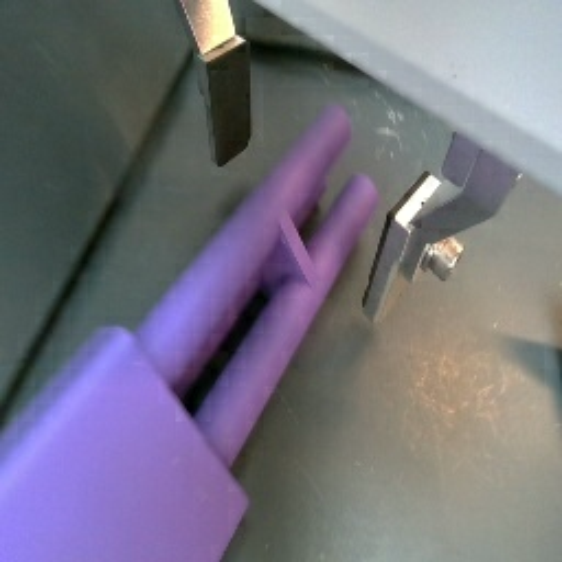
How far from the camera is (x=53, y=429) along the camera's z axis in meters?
0.067

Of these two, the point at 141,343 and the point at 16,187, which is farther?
the point at 16,187

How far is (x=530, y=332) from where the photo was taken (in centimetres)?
14.8

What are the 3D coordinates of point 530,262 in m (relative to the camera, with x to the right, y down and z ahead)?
(0.125, -0.008, 0.166)

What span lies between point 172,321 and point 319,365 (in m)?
0.065

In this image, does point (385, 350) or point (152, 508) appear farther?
point (385, 350)

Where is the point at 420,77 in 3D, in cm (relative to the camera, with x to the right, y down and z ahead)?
(2.6, -2.8, 6.1)

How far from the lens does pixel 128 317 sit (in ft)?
0.464

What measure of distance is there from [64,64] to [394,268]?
0.510 feet

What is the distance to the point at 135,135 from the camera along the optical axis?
0.176 m

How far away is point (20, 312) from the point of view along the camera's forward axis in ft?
0.411

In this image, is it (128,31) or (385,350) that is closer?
(385,350)

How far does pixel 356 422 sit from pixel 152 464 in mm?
76

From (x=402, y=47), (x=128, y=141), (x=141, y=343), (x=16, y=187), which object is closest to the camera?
(x=402, y=47)

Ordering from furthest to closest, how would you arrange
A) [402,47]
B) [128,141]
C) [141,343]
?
[128,141] > [141,343] > [402,47]

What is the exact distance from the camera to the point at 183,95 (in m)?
0.211

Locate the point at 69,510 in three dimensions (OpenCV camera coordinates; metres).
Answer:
(-0.041, 0.034, 0.068)

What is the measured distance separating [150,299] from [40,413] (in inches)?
3.07

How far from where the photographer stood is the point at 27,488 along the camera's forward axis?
6.4 cm

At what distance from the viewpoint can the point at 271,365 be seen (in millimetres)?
111

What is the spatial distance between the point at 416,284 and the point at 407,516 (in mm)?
75

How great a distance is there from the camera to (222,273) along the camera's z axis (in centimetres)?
10.4

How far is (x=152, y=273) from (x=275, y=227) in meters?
0.066
